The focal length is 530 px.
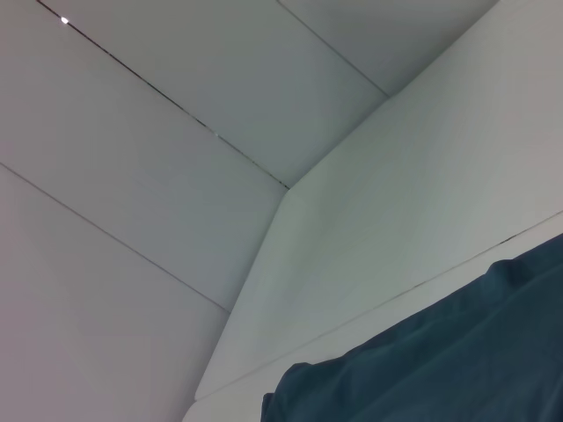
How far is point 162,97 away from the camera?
1.31m

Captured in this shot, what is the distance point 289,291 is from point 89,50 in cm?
76.3

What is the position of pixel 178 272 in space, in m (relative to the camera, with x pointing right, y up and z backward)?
(-0.231, -0.124, -1.141)

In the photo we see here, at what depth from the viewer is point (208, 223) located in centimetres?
123.3

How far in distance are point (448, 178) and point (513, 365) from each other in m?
0.32

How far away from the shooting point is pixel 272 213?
4.435 feet

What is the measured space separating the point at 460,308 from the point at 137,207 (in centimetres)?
83.1

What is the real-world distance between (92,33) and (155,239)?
492 millimetres

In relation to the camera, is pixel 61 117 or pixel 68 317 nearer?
pixel 68 317

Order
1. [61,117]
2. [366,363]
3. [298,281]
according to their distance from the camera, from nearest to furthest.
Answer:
[366,363] → [298,281] → [61,117]

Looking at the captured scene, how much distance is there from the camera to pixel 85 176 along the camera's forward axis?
3.681 feet

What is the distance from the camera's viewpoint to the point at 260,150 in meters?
1.33

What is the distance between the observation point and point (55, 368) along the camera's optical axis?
0.94m

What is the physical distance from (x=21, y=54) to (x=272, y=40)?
0.54 m

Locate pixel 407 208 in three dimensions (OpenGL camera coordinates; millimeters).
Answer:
(162, 7, -712)

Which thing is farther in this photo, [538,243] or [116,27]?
[116,27]

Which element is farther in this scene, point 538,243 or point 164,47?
point 164,47

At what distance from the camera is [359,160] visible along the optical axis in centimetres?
105.3

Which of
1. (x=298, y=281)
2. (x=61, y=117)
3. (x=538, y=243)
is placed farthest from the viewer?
(x=61, y=117)

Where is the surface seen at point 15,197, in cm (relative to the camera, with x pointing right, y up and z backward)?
(-51.6, 3.2, -102.6)

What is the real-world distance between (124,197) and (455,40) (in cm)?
73.9

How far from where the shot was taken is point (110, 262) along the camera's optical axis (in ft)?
3.52

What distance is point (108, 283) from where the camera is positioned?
3.455ft
